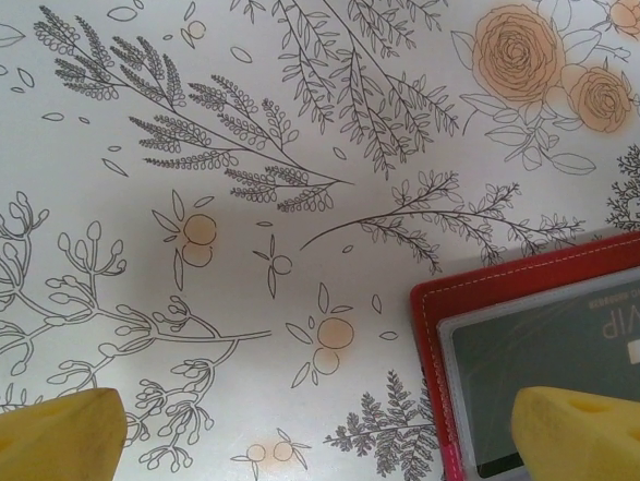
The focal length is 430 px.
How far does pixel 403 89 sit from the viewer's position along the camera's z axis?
15.7 centimetres

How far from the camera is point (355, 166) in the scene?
15.2 centimetres

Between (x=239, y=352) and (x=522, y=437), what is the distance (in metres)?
0.088

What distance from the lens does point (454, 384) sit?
0.480 feet

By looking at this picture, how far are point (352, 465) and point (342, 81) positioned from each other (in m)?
0.136

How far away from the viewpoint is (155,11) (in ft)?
0.467

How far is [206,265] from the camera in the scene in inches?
5.56

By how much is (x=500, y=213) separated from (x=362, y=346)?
7.3cm

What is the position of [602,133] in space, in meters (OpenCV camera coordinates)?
(0.116, -0.044, 0.172)

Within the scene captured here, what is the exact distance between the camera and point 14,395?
0.424 ft

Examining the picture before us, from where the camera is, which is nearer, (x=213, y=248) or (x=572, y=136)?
(x=213, y=248)

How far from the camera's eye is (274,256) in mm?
145

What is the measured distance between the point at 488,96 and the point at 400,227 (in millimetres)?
63

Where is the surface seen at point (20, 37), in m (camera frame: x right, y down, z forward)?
(-0.094, -0.064, 0.135)

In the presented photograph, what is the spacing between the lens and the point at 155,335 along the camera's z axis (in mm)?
137

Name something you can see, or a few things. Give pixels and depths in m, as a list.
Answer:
- dark card (568, 352): 0.153 m
- red card holder (541, 276): 0.154 m

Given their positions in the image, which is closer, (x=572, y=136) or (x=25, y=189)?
(x=25, y=189)
